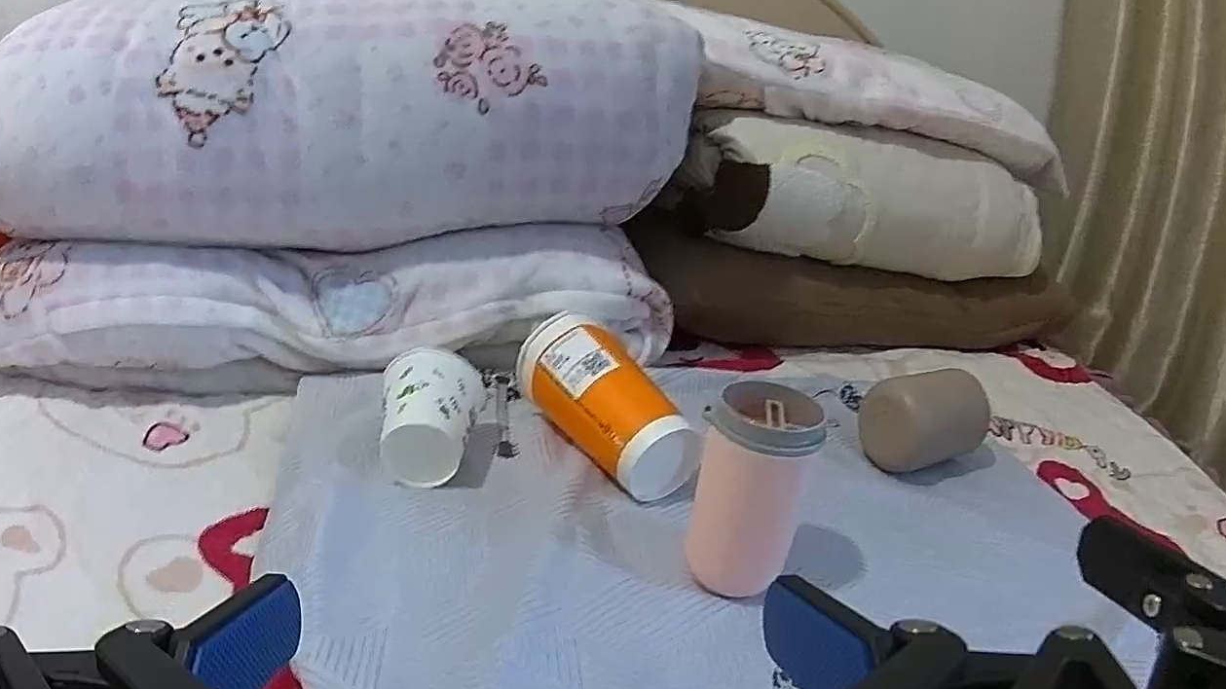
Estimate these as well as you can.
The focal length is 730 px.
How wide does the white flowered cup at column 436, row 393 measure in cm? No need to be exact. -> 6
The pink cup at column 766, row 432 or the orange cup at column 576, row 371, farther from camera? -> orange cup
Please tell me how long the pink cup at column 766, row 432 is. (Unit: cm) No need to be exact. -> 12
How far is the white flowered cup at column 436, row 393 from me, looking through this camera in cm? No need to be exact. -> 47
